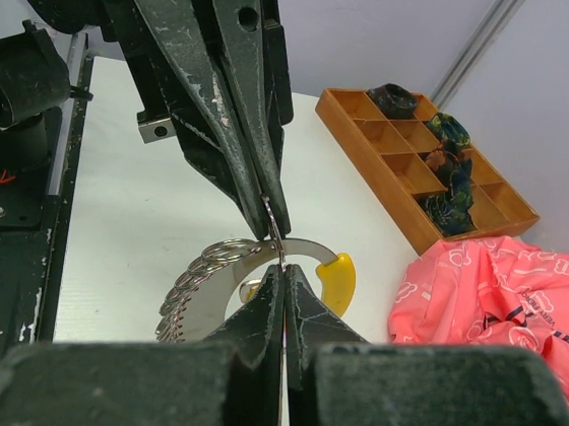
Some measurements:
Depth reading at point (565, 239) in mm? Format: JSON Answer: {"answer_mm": 635}
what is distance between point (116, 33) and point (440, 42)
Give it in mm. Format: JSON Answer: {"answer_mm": 793}
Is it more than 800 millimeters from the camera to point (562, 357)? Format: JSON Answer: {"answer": false}
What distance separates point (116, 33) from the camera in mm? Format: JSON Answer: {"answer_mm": 163}
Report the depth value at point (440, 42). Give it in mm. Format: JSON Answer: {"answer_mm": 801}
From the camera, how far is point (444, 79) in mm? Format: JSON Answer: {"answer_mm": 871}
